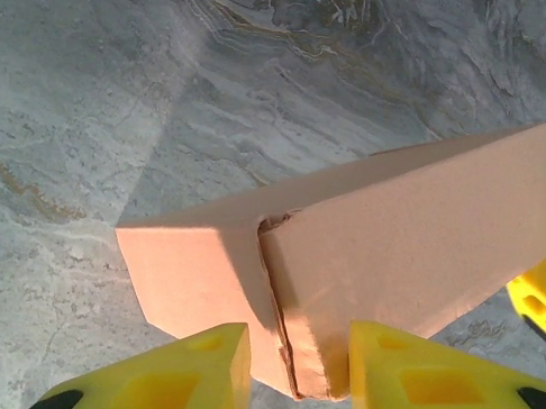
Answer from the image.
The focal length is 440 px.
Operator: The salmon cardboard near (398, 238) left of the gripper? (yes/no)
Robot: no
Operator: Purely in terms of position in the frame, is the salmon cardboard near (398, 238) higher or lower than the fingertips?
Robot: The salmon cardboard near (398, 238) is higher in the frame.
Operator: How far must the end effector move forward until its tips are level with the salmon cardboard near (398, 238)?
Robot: About 2.9 cm, forward only.
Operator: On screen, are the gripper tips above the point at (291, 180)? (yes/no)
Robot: No.
